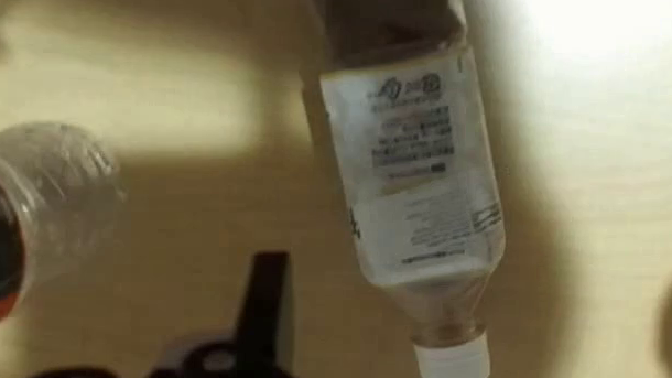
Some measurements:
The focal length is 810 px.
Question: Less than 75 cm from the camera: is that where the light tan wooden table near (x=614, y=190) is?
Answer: Yes

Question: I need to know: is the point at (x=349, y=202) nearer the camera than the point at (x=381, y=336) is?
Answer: Yes

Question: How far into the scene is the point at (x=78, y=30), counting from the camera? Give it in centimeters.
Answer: 38.4 cm

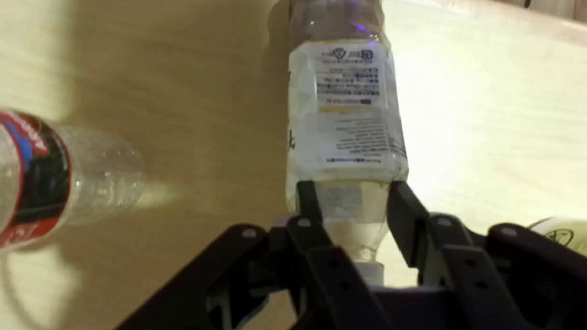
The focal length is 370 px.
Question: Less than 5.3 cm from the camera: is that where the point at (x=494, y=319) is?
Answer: No

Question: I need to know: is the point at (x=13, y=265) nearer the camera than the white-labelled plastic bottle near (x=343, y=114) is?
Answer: No

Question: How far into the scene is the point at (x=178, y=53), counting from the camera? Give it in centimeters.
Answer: 30.4 cm

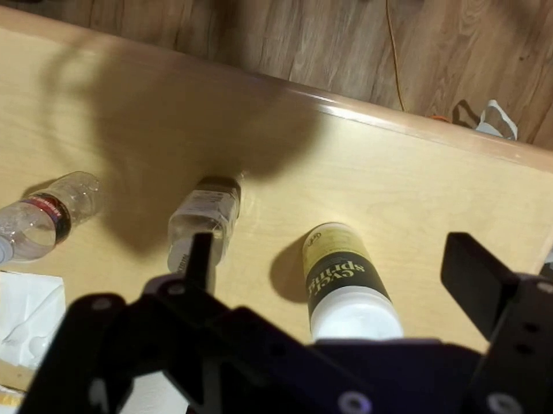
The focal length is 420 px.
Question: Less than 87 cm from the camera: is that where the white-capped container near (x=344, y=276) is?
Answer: Yes

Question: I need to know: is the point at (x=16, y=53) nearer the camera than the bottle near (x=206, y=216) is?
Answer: No

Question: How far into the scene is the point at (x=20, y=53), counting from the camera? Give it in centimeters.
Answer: 53.7 cm

